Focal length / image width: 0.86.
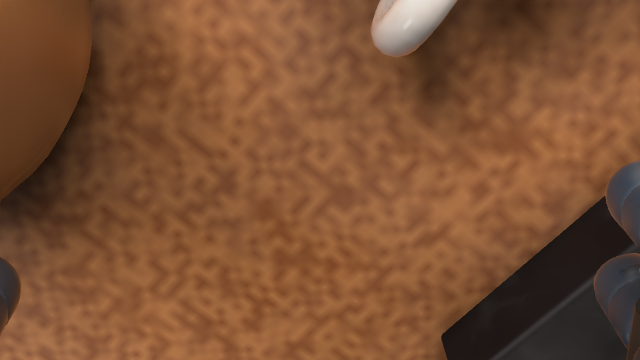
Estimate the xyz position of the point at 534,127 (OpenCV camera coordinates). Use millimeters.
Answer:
(71, -17, 184)

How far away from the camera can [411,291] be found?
0.683ft

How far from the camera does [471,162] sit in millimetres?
189

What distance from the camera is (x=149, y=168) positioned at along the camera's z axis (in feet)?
0.629

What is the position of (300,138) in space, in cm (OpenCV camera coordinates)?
(-0.7, -1.4, 18.7)

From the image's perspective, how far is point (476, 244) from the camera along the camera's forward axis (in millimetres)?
201

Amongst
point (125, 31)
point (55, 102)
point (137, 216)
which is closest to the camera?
point (55, 102)

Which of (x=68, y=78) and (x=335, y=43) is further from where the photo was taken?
(x=335, y=43)

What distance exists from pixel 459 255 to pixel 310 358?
0.236 ft

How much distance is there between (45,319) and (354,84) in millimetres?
149

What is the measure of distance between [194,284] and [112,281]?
31 millimetres

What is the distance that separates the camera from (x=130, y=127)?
0.187m

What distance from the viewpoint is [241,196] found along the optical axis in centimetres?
19.5

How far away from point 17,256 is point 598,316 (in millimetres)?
203

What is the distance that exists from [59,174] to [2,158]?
0.226 ft

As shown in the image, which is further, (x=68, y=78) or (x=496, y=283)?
(x=496, y=283)

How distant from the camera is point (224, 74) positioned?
18.0cm

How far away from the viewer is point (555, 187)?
192mm

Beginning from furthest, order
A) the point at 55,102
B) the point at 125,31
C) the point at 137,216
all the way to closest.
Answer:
the point at 137,216 > the point at 125,31 > the point at 55,102

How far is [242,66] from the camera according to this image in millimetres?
179

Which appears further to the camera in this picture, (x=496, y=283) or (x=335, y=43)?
(x=496, y=283)

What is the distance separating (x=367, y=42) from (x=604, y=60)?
7.5cm

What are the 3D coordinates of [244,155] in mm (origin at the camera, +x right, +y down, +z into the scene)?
(-26, -8, 190)
